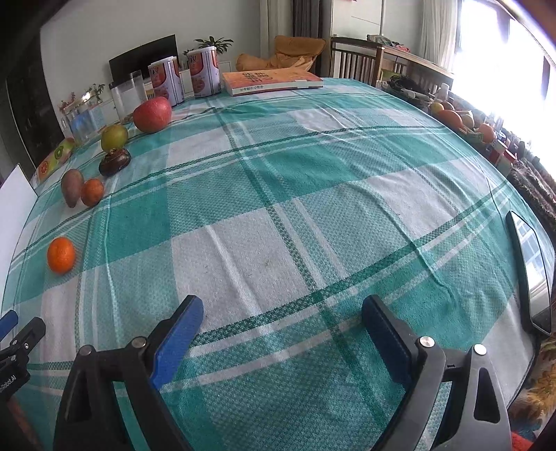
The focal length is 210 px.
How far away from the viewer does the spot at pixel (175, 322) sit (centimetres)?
8.3 cm from the camera.
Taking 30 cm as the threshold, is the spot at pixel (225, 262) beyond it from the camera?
no
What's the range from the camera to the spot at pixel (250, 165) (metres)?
Maybe 0.195 m.
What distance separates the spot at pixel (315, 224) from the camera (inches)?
5.9 in or so.
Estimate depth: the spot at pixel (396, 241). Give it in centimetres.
13.9 cm or so.
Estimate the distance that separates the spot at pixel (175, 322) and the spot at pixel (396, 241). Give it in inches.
My estimate is 5.8 in.
